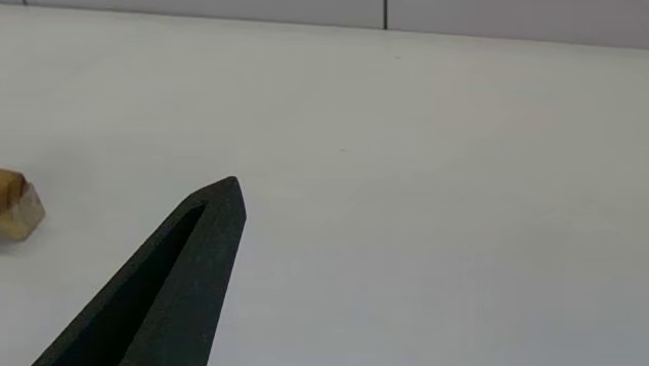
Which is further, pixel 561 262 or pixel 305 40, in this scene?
pixel 305 40

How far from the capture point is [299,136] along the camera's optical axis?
0.566 m

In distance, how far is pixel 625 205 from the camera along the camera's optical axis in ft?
1.540

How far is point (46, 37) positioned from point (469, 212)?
495 mm

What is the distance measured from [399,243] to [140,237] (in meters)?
0.175

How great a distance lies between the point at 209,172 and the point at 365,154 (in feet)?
0.402

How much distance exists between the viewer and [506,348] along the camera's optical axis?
1.217ft

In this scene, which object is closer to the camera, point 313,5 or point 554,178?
point 554,178

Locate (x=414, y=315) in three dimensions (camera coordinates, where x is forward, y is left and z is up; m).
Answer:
(0.398, -0.056, -0.081)

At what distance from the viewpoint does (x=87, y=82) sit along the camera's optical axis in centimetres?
65.9

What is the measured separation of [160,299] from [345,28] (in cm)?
65.7

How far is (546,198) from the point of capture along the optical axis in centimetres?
48.2

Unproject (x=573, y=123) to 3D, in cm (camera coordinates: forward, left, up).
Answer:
(56.6, -22.3, 5.4)

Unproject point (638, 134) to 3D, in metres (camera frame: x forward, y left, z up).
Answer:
(0.546, -0.275, 0.043)

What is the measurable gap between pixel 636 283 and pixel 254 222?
0.869 feet

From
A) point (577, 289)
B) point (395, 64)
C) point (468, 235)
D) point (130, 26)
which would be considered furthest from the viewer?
point (130, 26)

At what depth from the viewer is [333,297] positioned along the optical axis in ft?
1.358

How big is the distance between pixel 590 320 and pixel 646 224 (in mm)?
114

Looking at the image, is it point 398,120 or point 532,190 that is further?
point 398,120

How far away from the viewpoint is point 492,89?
62.2 cm

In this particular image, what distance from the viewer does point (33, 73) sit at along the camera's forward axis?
2.226ft

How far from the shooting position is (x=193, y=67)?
2.212 feet

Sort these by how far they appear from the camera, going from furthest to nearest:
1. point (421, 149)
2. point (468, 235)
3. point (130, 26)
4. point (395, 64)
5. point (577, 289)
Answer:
point (130, 26) > point (395, 64) > point (421, 149) > point (468, 235) > point (577, 289)
